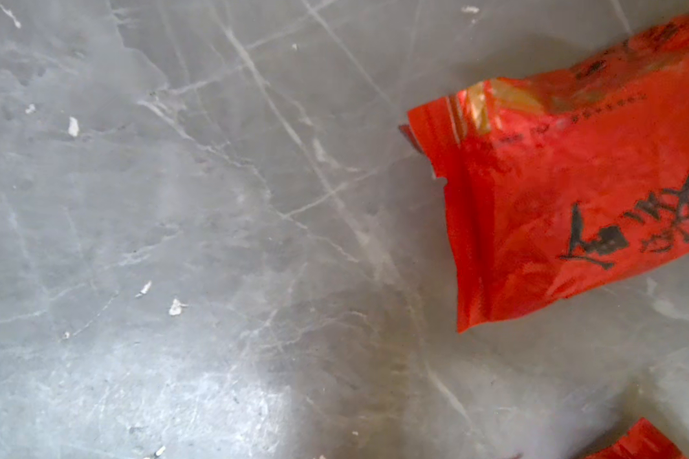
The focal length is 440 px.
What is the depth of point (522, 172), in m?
0.099
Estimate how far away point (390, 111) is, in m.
0.122
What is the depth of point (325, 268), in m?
0.130
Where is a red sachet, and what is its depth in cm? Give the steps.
Position in the image: (604, 163)
Edge pixels: (591, 58), (664, 262)
Size in pixels = √((664 − 591)² + (262 − 58)²) = 217 px
Physical size ≈ 5.1 cm
Distance from the camera = focal length × physical size ÷ size in pixels = 440 × 5.1 ÷ 217 = 10.3 cm
